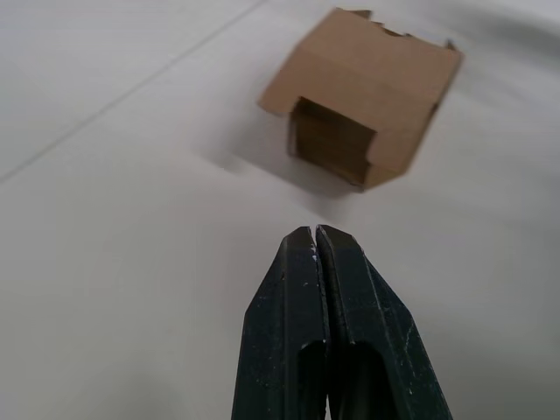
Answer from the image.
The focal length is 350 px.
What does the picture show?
A dark robot gripper with its fingers together points toward an open brown cardboard box on a white surface.
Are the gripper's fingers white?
No, the gripper's fingers are black.
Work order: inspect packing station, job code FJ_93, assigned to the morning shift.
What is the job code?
The job code is FJ_93.
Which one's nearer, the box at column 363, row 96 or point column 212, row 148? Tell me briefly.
the box at column 363, row 96
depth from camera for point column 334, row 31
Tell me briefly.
Somewhere near 0.230 metres.
